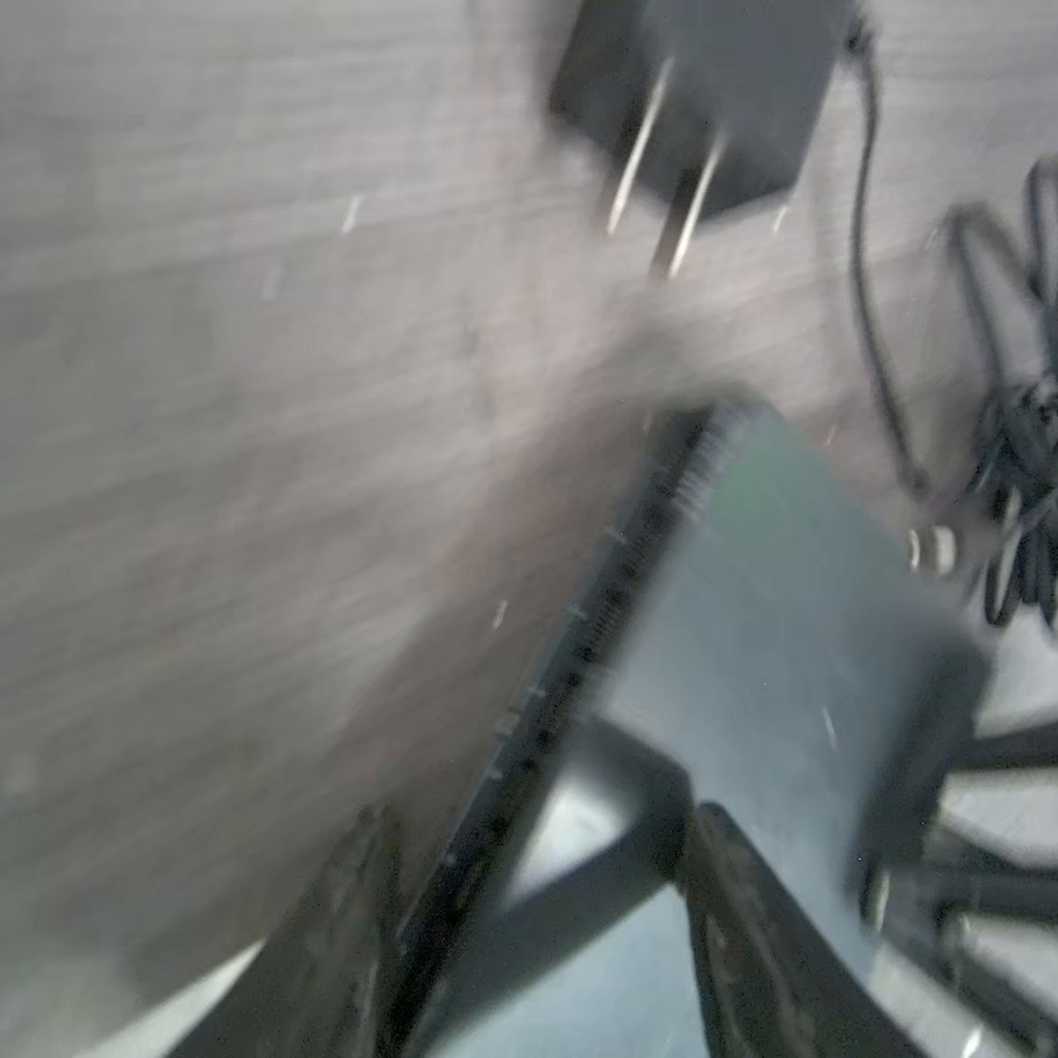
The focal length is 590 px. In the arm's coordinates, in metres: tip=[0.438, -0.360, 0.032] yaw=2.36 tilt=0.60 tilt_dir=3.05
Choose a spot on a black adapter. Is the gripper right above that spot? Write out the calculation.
Black adapter: pixel (689, 82)
Spot straight below the gripper: (531, 849)
Gap right in the image ≈ 0.017 m
Gap up in the image ≈ 0.105 m
Image right, in the arm's axes = (cos(yaw), sin(yaw)) = (cos(2.36), sin(2.36)) = (-0.710, 0.704)
Image up, in the arm's axes = (-sin(yaw), cos(yaw)) = (-0.704, -0.710)
Move = gap right × image right + gap up × image up = 0.017 × (-0.710, 0.704) + 0.105 × (-0.704, -0.710) = (-0.086, -0.063) m
Goal = tip + move = (0.438, -0.360) + (-0.086, -0.063) = (0.352, -0.423) m
Length of the move = √((-0.086)² + (-0.063)²) = 0.107 m
Lined up (within 0.02 m)? 0.107 ≥ 0.02, so no
